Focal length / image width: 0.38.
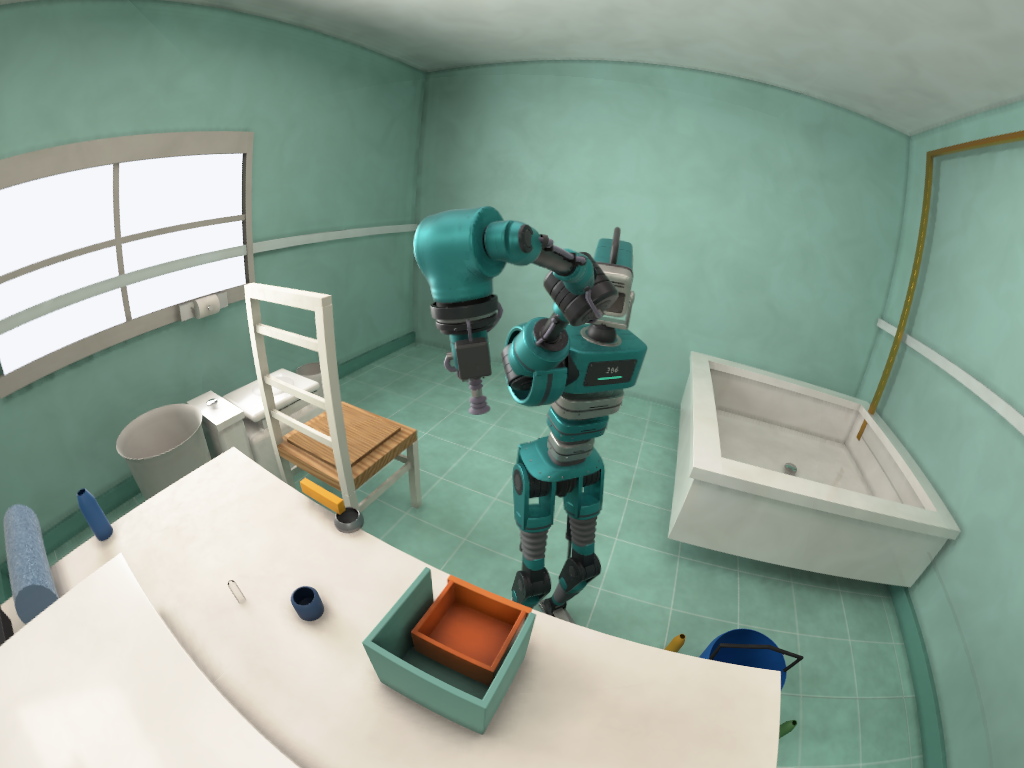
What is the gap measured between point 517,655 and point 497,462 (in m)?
2.07

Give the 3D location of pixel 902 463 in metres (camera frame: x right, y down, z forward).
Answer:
(2.463, 0.501, 1.575)

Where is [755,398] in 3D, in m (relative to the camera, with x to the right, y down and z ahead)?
(1.936, 0.115, 2.723)

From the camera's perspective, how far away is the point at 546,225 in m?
3.29

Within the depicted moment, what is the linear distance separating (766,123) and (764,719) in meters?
3.56

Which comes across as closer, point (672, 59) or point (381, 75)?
point (672, 59)

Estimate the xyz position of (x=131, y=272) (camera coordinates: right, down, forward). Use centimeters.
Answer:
(-212.3, -62.2, 140.2)

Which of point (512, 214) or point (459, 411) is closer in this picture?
point (459, 411)

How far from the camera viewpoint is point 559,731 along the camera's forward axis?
1.384 ft

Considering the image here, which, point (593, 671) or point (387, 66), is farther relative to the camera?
point (387, 66)

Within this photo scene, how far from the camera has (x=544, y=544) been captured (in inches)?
45.27

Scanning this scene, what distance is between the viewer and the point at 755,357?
2948 mm

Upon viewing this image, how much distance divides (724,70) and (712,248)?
1538 mm

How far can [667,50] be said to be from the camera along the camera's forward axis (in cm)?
203.3

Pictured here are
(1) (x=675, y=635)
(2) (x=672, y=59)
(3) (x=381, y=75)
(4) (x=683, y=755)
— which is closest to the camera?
(4) (x=683, y=755)

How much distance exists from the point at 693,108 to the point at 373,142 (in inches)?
107.55

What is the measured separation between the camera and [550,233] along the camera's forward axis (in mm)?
3307

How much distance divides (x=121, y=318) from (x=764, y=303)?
177.39 inches

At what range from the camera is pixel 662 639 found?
4.529 feet

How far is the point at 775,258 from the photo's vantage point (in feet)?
8.49

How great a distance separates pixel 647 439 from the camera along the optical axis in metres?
2.89

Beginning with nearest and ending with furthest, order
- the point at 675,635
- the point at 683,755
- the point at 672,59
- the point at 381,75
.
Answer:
1. the point at 683,755
2. the point at 675,635
3. the point at 672,59
4. the point at 381,75

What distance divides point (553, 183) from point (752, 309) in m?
2.01
